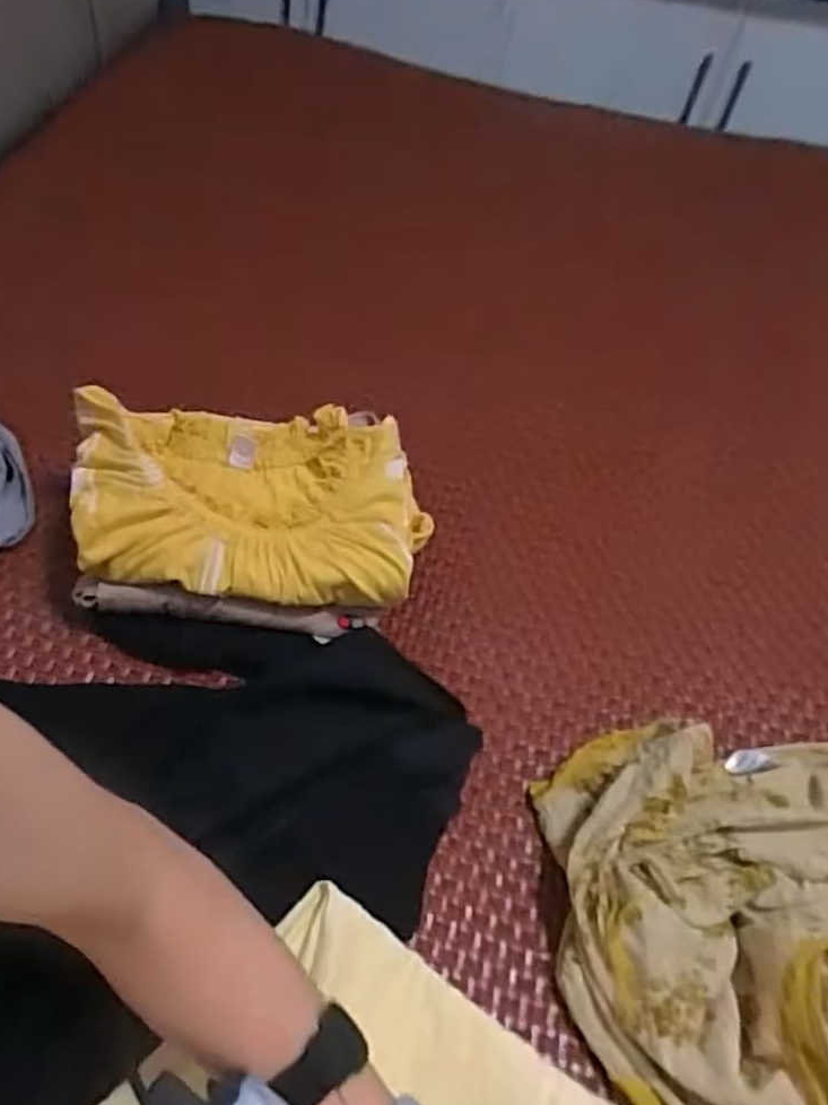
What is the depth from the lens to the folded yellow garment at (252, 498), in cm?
64.2
